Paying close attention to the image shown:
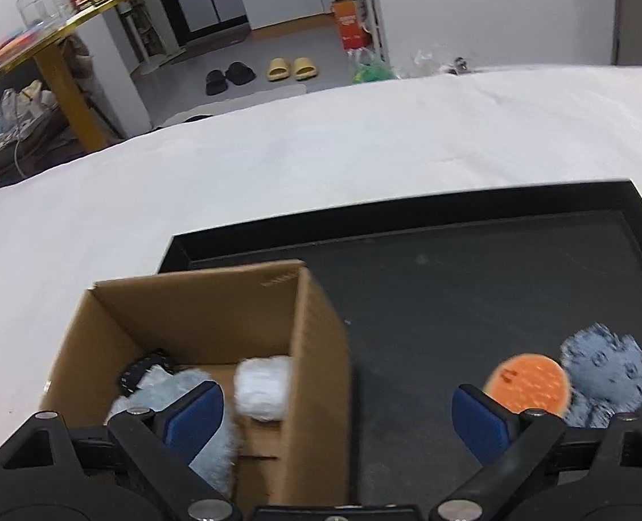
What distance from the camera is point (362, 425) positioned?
24.0 cm

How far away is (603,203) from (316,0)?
243.5 centimetres

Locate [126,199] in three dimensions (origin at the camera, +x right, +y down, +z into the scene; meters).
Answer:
(-0.258, -0.084, 0.520)

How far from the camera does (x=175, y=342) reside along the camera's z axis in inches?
10.61

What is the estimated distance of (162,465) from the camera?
0.07 meters

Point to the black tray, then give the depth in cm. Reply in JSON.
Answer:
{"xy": [496, 276], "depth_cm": 28.7}

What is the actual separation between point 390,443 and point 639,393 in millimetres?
156

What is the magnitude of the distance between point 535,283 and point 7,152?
1527mm

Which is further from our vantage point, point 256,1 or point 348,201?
point 256,1

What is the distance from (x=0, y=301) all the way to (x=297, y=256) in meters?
0.43

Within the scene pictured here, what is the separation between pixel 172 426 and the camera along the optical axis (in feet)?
0.34

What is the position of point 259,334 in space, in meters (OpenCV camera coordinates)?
(-0.037, 0.045, 0.253)

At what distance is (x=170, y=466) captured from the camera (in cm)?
7.2

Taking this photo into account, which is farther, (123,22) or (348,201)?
(123,22)

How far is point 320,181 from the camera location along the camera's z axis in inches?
16.99

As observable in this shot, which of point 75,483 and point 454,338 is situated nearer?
point 75,483

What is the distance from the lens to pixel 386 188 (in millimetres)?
398

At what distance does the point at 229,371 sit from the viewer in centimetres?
27.9
